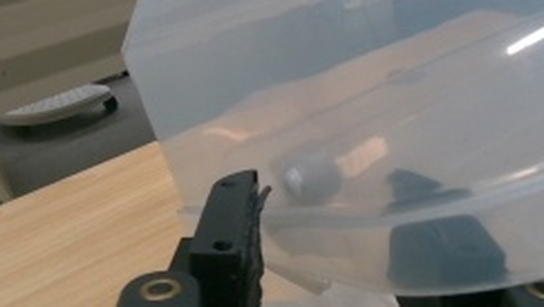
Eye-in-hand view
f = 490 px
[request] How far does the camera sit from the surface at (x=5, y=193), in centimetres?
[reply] 133.7 cm
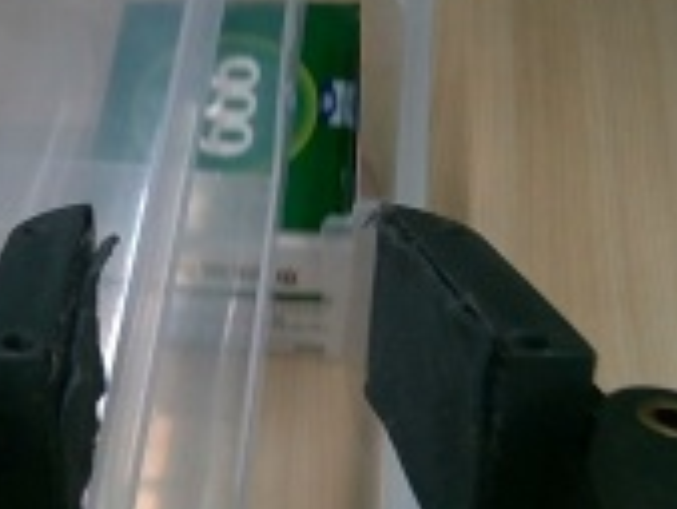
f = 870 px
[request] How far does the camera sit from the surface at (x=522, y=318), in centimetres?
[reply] 8.1 cm
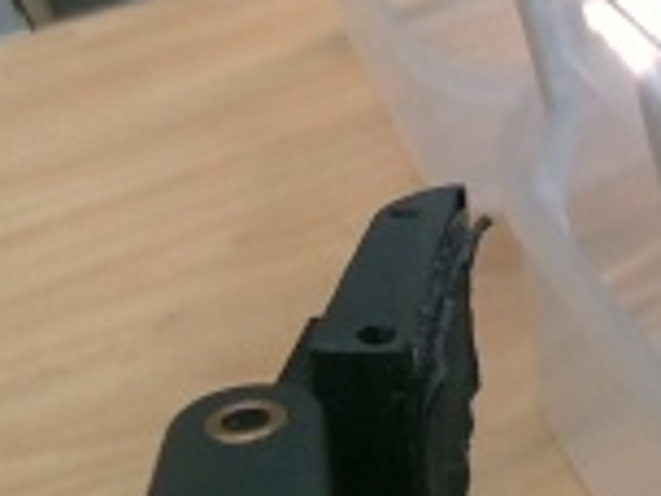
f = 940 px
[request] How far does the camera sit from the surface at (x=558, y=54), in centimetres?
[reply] 19.6 cm
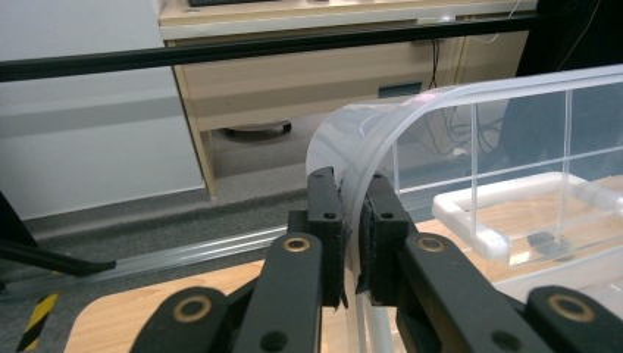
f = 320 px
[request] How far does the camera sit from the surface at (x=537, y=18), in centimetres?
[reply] 108.0 cm
